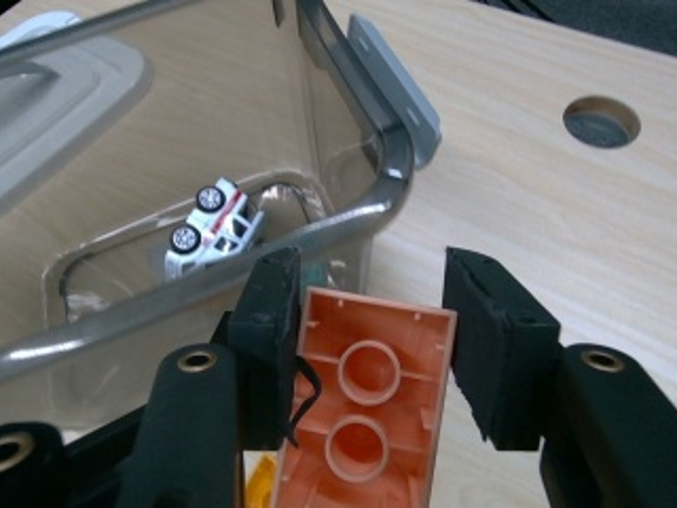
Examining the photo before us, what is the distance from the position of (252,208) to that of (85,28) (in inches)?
4.86

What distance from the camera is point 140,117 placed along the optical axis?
280mm

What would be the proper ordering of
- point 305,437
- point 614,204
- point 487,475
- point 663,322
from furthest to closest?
1. point 614,204
2. point 663,322
3. point 487,475
4. point 305,437

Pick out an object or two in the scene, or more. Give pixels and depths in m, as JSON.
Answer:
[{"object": "orange brick", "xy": [367, 403], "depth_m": 0.091}]

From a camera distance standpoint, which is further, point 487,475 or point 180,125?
point 180,125

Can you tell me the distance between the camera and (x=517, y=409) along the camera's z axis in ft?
0.254

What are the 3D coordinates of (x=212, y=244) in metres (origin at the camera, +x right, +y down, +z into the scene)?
(-0.071, -0.005, 0.259)

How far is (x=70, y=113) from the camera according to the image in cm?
26.7

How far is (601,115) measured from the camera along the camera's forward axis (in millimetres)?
340

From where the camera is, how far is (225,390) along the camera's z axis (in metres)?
0.064

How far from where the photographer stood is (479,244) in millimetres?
285

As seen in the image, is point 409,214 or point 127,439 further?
point 409,214

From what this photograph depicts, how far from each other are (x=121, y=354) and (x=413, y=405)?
13.4 cm

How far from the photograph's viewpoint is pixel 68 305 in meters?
0.292

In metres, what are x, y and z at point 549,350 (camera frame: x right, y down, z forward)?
(0.034, 0.016, 0.075)

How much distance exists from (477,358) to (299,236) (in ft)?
0.257

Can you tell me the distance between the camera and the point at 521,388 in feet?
0.251
